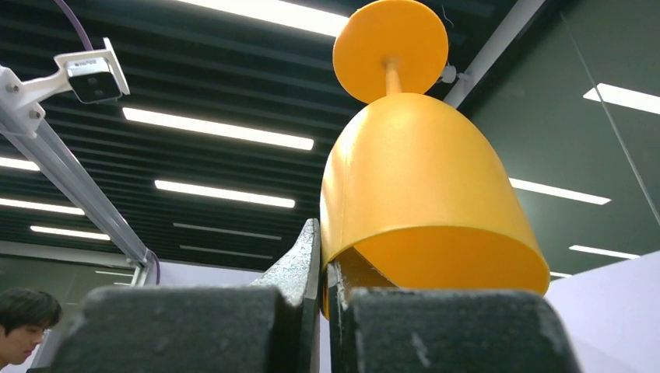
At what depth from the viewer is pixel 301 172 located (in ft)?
8.364

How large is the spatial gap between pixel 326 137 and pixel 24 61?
168.0 centimetres

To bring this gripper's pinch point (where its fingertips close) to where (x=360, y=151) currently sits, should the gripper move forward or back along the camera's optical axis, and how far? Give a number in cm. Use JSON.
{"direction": "back", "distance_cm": 2.7}

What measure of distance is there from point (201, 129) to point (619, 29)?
1.986 meters

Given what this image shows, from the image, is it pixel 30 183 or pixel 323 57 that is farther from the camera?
pixel 30 183

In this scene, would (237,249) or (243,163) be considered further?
(237,249)

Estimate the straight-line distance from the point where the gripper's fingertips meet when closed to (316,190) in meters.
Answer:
2.621

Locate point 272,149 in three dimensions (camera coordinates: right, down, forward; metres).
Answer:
(-0.383, -0.262, 2.321)

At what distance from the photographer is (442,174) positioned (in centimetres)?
10.3

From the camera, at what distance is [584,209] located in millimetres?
834

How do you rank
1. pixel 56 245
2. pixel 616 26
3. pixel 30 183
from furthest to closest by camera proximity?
pixel 56 245 > pixel 30 183 > pixel 616 26

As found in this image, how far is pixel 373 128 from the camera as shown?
12.8 centimetres

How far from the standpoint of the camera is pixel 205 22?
5.032ft

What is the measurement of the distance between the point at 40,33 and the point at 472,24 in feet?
6.824

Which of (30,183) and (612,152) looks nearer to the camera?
(612,152)

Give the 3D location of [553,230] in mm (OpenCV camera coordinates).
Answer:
(613, 117, 908)

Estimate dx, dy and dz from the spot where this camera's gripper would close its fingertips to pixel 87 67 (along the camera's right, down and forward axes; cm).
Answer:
(-24.9, -14.2, 19.8)

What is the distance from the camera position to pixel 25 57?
173.1 cm

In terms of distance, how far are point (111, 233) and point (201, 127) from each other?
1.586 metres

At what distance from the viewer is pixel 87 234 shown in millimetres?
3881

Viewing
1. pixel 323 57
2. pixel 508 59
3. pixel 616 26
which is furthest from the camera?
pixel 323 57

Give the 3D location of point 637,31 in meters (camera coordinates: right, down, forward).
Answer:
(0.745, -0.376, 0.806)

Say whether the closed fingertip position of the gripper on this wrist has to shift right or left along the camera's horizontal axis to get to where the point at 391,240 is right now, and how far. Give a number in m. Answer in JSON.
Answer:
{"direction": "right", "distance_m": 0.029}

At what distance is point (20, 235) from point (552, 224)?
524.7 cm

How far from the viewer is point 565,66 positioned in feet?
3.360

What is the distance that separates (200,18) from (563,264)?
166.8 cm

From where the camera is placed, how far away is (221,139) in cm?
224.3
